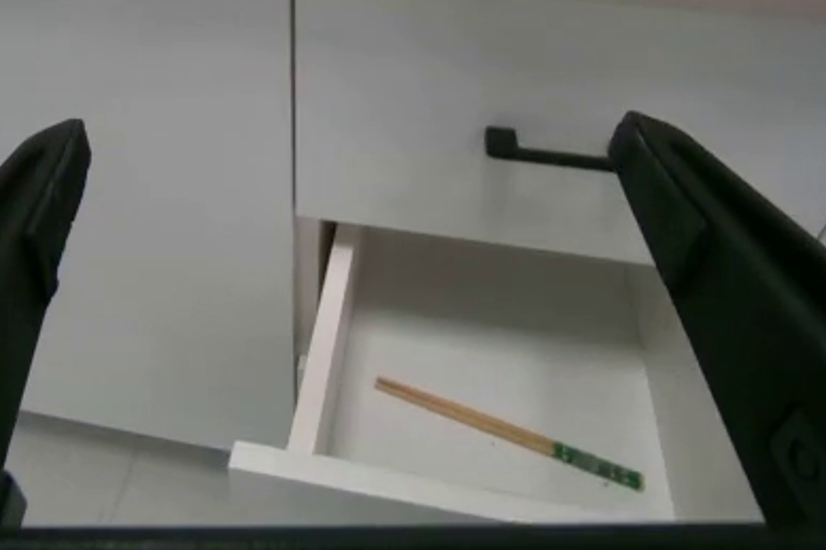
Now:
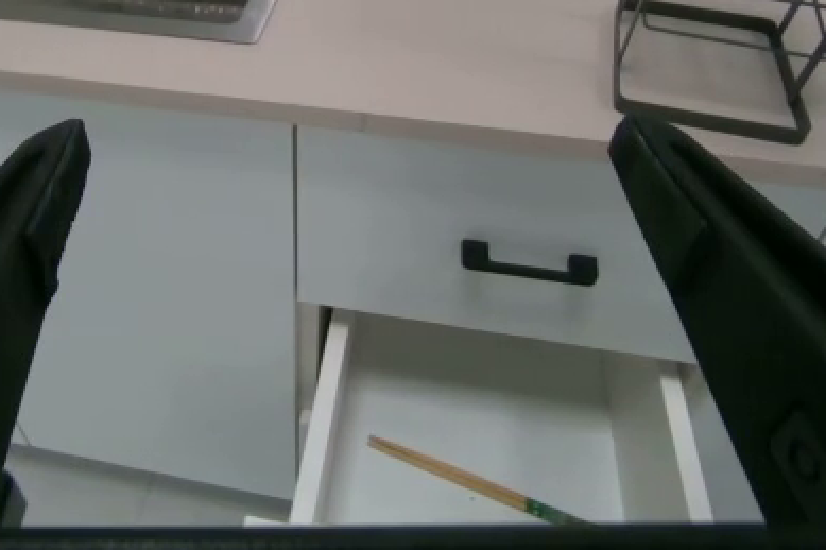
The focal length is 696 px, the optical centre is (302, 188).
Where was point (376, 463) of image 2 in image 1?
[384, 408]
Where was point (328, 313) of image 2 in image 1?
[330, 230]
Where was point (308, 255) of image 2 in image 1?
[309, 153]
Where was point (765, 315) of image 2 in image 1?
on the gripper
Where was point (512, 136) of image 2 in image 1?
out of view
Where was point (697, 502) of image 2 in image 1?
hidden
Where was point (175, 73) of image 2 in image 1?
out of view
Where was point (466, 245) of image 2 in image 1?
[490, 134]
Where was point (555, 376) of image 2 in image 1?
[582, 316]
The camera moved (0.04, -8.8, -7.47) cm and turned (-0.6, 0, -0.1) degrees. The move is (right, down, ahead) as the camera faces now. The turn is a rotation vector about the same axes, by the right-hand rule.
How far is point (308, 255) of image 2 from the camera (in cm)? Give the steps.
In image 1: (309, 153)
Lens distortion: small
Corrected for the turn = (309, 153) rotated by (0.6, 0, 0.1) degrees = (309, 146)
Parallax in y = 146 − 255 = -109 px
Pixels from centre = 146 − 188 = -42 px
Depth = (focal length × move down − pixels from centre × move ahead) / parallax = (696 × (-8.8) − (-42) × (-7.47)) / (-109) = (-6124.8 − 313.74) / (-109) = -6438.54 / (-109) = 59.1 cm
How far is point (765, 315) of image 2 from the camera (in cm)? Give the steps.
In image 1: it moves with the camera, so can't triangulate
Depth ≈ 8.8 cm
